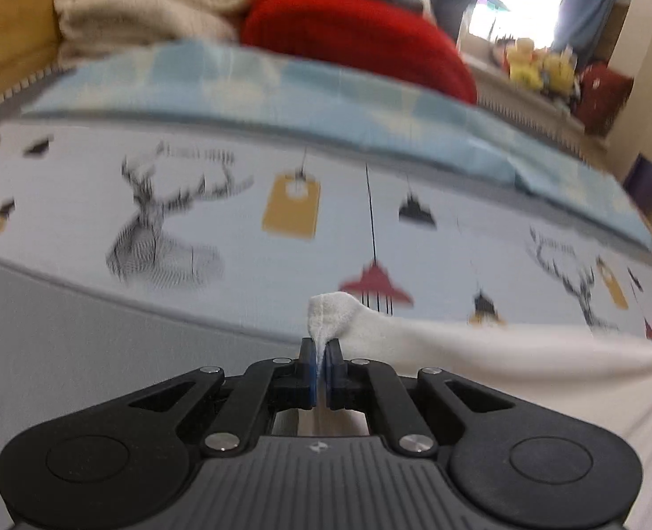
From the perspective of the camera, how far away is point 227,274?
300 mm

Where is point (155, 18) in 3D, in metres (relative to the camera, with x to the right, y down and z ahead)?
(-0.381, -0.556, 0.512)

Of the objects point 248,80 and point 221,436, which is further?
point 248,80

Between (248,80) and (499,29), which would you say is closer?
(248,80)

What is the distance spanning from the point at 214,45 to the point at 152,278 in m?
0.560

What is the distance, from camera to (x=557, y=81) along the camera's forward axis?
103.7 centimetres

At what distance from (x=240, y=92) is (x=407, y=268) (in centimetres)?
44.5

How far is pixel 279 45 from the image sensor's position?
1.995ft

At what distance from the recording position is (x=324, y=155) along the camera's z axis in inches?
19.59

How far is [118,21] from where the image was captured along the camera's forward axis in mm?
518

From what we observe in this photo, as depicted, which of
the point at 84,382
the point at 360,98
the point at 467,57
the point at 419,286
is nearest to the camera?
the point at 84,382

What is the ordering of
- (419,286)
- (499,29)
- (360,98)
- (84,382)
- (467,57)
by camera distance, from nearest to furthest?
(84,382)
(419,286)
(360,98)
(467,57)
(499,29)

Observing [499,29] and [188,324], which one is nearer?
[188,324]

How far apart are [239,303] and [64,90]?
0.710 m

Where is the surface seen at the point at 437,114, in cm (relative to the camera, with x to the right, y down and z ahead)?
(25.3, -34.0, 66.3)

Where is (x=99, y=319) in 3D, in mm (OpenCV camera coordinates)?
(-194, 47, 232)

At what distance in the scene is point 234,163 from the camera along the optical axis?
0.428m

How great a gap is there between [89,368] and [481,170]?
686 millimetres

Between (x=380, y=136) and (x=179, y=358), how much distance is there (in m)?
0.497

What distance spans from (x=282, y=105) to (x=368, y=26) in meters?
0.271

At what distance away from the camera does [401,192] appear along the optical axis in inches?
18.67

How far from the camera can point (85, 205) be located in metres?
0.313

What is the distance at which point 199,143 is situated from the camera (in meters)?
0.447
